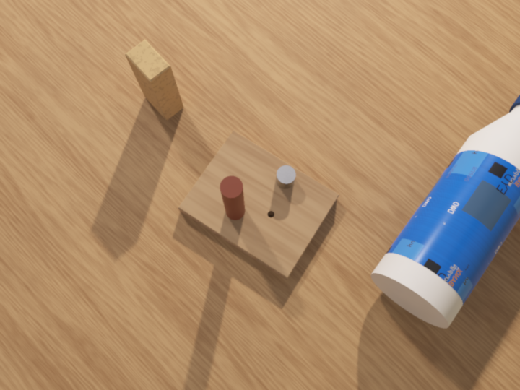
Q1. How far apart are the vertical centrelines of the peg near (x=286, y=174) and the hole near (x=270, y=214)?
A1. 25 millimeters

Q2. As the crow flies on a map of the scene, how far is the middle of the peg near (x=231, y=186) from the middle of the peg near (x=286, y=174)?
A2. 39 millimeters

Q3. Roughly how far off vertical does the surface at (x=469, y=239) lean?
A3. 82 degrees

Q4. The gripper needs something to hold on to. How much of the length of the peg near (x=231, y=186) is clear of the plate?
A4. 54 millimeters

